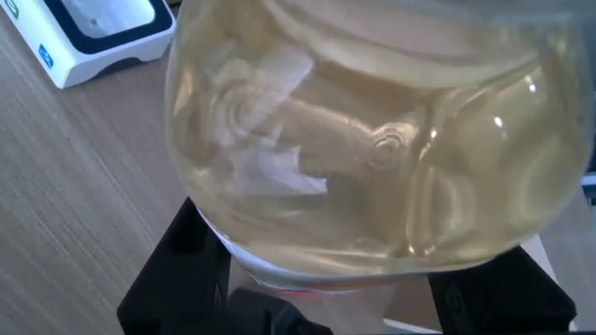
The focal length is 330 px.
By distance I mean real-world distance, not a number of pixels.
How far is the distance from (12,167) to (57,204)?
46mm

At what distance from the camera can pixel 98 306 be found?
29.1cm

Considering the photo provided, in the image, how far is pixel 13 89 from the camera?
275 mm

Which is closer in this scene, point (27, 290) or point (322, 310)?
point (27, 290)

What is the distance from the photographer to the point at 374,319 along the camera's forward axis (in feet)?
1.740

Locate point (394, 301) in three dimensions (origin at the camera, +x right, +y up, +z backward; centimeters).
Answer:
(16.1, -22.4, -54.6)

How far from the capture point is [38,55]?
11.03 inches

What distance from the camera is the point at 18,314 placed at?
0.838ft

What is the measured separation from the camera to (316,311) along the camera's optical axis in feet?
1.483

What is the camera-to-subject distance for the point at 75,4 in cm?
26.5

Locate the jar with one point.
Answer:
(370,161)

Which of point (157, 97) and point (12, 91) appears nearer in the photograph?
point (12, 91)

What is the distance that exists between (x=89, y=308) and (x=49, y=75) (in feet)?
0.702

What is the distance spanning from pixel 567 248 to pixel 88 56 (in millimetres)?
489

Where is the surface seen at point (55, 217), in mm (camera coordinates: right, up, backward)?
(-214, -45, -281)

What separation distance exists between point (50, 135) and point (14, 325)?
16.0cm

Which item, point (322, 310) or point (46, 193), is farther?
point (322, 310)

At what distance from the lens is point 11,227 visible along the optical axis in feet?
0.855
